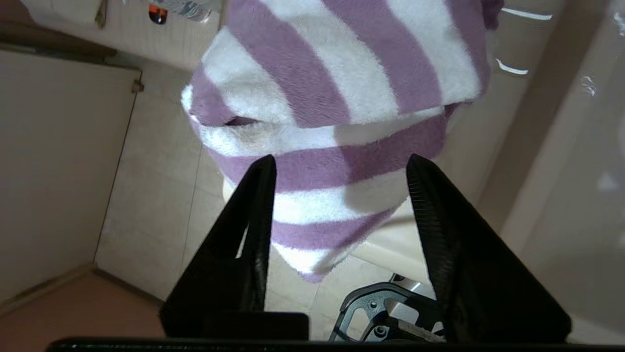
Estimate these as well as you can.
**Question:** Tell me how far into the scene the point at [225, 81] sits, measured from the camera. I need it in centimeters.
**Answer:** I'd say 14.7 cm.

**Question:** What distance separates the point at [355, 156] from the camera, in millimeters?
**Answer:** About 187 mm.

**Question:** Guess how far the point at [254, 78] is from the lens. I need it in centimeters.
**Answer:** The camera is 14.6 cm from the point at [254, 78].

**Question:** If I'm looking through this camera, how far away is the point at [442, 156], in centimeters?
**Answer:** Somewhere near 23.9 cm.

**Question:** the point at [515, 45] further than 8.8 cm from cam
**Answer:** yes

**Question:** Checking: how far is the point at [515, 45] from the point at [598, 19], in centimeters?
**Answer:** That's roughly 5.5 cm.

